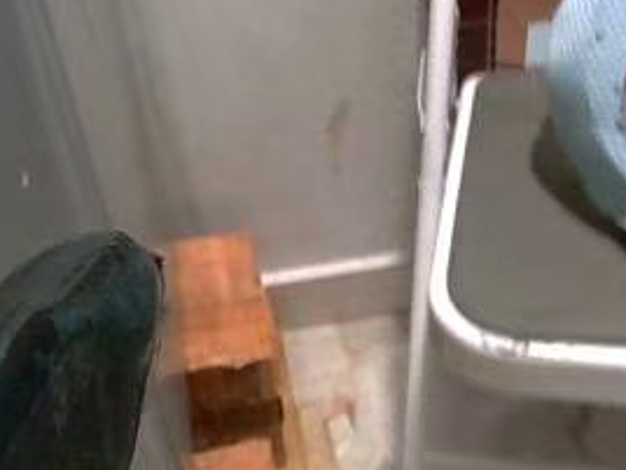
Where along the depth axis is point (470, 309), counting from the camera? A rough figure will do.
64 cm.

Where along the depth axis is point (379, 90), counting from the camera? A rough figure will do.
101 cm.

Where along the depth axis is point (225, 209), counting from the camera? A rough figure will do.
109 cm.

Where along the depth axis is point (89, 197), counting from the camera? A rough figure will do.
49 cm.

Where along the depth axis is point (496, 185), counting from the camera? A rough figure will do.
74 cm.

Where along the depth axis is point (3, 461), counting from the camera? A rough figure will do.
7 cm.

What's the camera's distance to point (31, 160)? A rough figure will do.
46 cm.

